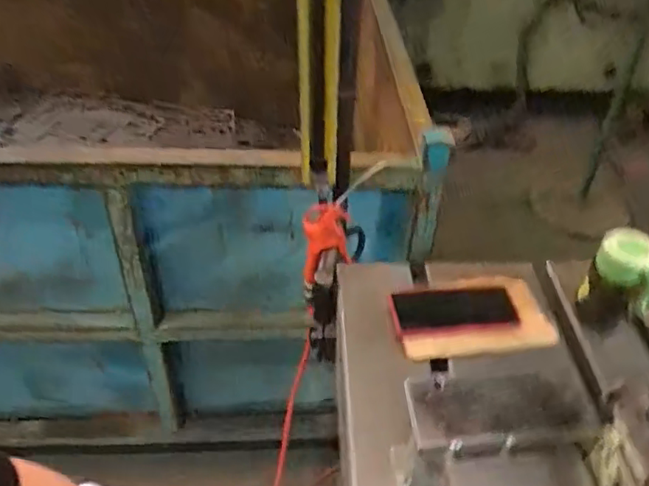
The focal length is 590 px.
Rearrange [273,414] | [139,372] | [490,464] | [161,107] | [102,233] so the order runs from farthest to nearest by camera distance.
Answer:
[161,107], [273,414], [139,372], [102,233], [490,464]

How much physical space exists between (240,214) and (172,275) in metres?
0.25

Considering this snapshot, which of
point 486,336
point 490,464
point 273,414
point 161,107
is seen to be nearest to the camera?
point 490,464

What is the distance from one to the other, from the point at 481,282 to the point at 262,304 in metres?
0.61

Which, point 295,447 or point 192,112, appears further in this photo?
point 192,112

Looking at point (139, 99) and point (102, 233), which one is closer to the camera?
point (102, 233)

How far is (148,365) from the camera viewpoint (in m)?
1.43

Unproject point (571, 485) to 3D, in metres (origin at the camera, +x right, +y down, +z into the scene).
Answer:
(0.211, 0.207, 0.504)

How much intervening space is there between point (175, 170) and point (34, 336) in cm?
60.6

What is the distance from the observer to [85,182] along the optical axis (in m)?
1.07

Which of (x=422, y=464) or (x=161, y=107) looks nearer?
(x=422, y=464)

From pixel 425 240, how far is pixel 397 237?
5.7 centimetres

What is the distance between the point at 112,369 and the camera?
1.45 m

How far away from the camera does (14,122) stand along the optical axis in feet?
6.28

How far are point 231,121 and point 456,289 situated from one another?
1420mm

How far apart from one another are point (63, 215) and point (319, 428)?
0.90 metres

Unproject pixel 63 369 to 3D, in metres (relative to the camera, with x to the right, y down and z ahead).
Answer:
(-0.637, 0.308, 1.445)

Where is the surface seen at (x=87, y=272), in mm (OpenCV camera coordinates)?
(-498, 61, 1246)

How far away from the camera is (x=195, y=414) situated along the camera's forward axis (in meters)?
1.65

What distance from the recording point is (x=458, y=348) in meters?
0.74

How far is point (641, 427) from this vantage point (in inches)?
18.54

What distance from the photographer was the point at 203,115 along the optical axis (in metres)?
2.06

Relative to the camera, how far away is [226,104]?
2051mm
